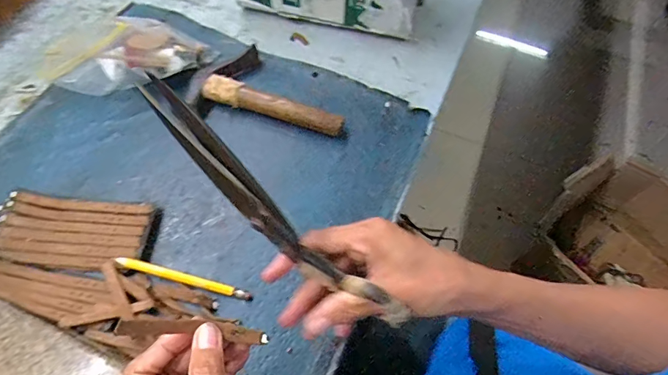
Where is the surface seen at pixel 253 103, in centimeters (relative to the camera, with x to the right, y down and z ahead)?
(-8.6, -9.0, 43.6)

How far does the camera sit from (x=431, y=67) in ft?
1.589

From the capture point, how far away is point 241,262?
37.9 centimetres

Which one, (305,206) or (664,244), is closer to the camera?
(305,206)

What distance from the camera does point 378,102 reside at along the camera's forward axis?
0.455 m

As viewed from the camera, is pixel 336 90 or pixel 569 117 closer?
pixel 336 90

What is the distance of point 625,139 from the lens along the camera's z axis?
1135 mm

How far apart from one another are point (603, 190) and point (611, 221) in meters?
0.102

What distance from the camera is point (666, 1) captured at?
782 mm

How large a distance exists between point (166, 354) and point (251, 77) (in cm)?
32.4

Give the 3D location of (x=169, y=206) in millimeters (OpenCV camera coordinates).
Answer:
(-162, 19, 402)

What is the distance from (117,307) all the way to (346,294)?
0.203m

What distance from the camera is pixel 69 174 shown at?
0.409m

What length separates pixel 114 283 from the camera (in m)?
0.349

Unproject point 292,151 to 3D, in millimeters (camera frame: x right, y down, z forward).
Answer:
(-44, -38, 432)

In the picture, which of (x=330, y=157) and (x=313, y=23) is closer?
(x=330, y=157)

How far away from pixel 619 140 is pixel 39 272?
1349 millimetres

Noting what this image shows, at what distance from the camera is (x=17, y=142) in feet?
1.393

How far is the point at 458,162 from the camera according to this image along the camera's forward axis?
4.805 ft

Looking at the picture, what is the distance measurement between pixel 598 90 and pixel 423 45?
31.67 inches

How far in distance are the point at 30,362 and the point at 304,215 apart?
247mm

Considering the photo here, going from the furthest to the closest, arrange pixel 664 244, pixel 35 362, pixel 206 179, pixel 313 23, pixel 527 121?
1. pixel 527 121
2. pixel 664 244
3. pixel 313 23
4. pixel 206 179
5. pixel 35 362

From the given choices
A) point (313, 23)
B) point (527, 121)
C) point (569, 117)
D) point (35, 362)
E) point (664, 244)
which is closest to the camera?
point (35, 362)
